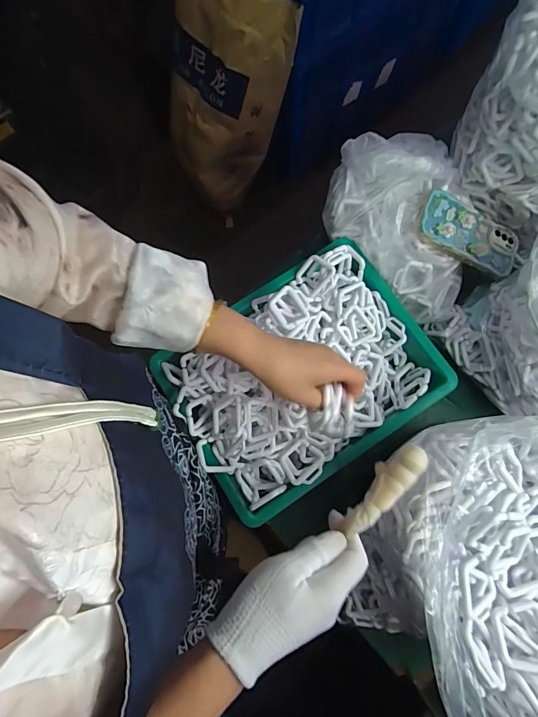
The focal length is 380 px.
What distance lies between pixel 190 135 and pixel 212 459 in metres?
1.206

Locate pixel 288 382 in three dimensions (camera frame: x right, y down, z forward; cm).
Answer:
(1.9, 2.3, 37.3)

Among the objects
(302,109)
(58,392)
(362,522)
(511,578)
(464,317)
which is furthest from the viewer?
(302,109)

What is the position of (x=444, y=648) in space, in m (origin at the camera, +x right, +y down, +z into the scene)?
(0.145, 0.240, 0.314)

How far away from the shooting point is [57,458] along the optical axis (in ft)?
0.554

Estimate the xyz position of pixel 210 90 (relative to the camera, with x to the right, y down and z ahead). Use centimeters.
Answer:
(-17.1, -78.0, 110.6)

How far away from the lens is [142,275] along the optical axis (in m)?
0.327

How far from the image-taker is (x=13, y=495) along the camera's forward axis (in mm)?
146

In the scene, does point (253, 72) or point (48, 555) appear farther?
point (253, 72)

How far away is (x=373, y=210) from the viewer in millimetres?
556

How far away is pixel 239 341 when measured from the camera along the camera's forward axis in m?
0.360

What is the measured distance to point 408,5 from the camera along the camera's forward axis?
121.6cm

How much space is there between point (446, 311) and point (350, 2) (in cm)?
105.0

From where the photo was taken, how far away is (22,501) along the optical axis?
0.148 metres

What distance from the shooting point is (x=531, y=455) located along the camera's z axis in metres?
0.388

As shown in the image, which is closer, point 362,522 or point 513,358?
point 362,522

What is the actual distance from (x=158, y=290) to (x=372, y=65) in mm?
1468

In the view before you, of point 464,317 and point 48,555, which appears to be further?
point 464,317

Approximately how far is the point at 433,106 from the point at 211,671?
208.0 centimetres

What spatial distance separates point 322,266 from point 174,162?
1154 mm

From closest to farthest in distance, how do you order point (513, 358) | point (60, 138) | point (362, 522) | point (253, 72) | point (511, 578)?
point (362, 522) → point (511, 578) → point (513, 358) → point (253, 72) → point (60, 138)

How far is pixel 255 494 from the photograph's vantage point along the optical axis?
0.511m

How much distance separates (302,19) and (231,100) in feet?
0.879
